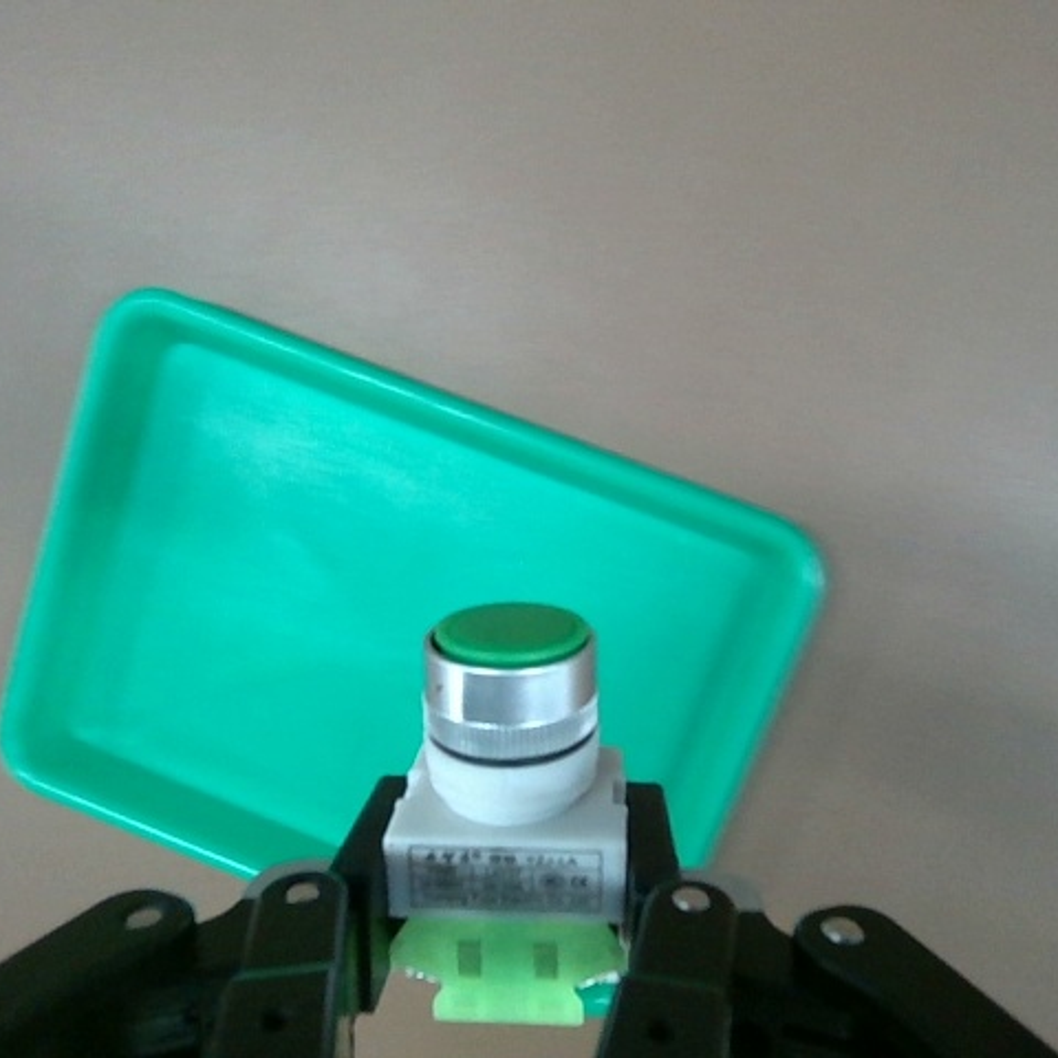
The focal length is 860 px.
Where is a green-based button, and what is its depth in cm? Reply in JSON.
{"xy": [503, 633], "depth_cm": 13.2}
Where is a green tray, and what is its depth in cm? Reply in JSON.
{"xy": [278, 505], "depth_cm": 40.2}
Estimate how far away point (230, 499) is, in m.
0.404
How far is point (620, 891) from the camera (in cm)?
12.3
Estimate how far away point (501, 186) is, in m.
0.371
